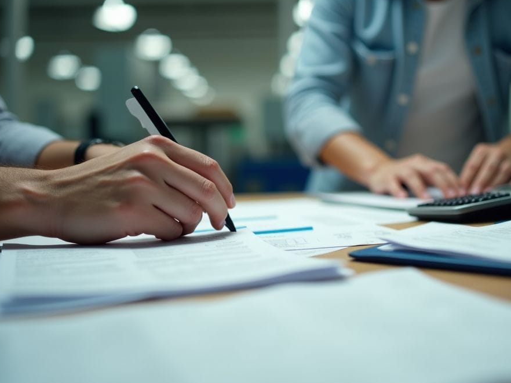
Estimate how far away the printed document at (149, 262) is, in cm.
36.3
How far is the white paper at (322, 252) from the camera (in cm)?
48.3
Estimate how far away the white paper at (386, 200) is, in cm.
90.6
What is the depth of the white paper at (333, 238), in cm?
56.2
